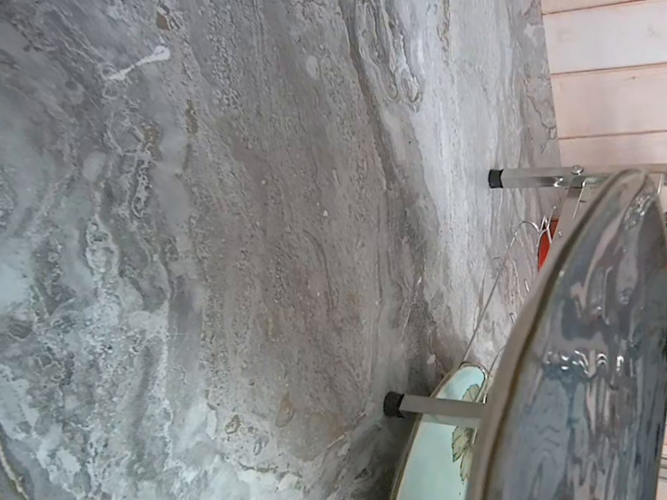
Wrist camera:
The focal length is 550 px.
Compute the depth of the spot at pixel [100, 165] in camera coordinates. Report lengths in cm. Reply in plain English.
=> Close to 22.5 cm.
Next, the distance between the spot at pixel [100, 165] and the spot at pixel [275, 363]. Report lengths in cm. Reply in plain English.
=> Close to 11.6 cm.
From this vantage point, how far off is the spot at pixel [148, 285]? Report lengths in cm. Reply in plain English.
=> 23.8 cm or so.
